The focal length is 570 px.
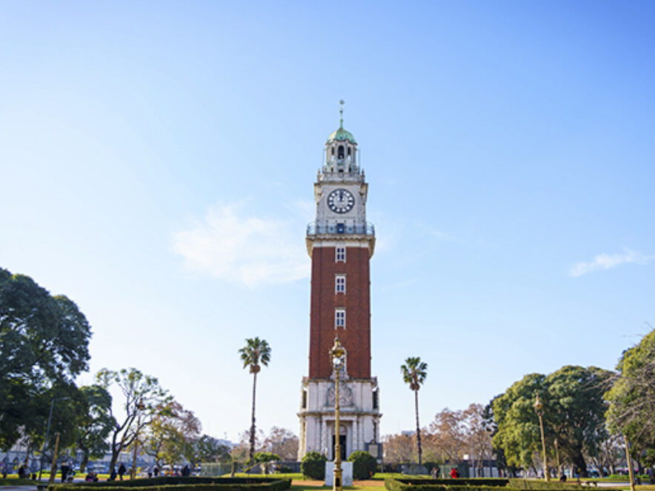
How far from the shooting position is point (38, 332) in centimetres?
3609

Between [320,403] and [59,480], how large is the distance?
77.1 ft

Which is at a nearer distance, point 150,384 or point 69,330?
point 69,330

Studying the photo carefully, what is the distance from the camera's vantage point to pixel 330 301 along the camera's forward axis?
56563 millimetres

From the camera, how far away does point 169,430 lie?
58.0 metres

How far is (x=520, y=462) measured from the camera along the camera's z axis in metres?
50.9

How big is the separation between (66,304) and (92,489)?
2202cm

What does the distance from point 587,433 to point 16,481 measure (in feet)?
155

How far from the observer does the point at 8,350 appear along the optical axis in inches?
1312

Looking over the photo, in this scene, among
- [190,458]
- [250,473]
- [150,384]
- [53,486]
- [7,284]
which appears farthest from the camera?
[190,458]

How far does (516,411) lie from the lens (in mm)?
52457

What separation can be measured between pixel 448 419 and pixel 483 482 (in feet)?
162

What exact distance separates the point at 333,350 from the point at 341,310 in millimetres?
31574

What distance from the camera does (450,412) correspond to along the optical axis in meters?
79.6

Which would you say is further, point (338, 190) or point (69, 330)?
point (338, 190)

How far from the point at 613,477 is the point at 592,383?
1058cm

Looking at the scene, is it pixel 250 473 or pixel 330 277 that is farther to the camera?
pixel 330 277

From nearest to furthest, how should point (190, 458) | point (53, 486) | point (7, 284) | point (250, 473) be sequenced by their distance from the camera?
point (53, 486), point (7, 284), point (250, 473), point (190, 458)

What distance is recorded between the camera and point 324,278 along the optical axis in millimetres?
57389

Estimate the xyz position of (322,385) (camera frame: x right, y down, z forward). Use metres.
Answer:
(-0.42, 12.85, 52.42)

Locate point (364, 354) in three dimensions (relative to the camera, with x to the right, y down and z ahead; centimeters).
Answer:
(359, 1039, 5444)

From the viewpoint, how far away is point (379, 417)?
52630 millimetres

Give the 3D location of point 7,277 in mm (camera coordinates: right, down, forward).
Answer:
(-19922, 1982, 35969)
